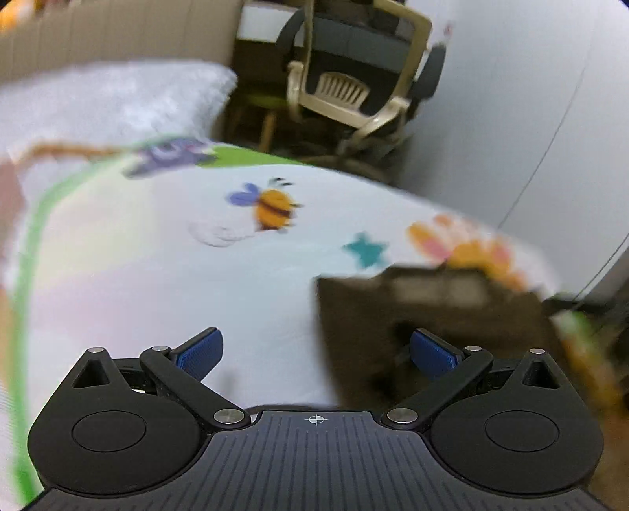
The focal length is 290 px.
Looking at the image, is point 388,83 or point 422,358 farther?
point 388,83

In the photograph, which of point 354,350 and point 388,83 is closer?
point 354,350

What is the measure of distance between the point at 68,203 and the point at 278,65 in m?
1.292

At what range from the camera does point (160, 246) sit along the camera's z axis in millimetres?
217

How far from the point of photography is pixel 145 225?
0.226 meters

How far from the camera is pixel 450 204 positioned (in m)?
1.144

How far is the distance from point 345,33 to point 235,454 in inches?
51.87

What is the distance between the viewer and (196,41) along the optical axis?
2.635ft

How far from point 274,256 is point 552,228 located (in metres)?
0.861

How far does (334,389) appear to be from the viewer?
0.178 metres

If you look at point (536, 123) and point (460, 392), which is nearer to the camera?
point (460, 392)

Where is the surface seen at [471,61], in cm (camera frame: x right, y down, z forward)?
(65.5, -85.1, 90.9)

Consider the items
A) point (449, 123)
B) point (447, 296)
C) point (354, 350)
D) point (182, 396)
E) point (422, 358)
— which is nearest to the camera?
point (182, 396)

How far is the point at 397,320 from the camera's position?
21.1cm

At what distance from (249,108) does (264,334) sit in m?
1.458

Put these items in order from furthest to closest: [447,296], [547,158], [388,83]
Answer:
[388,83] → [547,158] → [447,296]

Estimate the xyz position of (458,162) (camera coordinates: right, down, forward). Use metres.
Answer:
(0.591, -0.415, 1.081)

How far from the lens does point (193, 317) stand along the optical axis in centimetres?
18.6

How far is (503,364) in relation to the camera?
0.083 m

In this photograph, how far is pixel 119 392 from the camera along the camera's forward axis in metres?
0.060

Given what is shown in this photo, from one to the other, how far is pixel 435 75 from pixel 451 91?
0.382 meters

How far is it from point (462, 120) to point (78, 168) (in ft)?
4.202

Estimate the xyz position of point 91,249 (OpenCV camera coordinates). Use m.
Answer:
(-0.188, -0.011, 0.196)
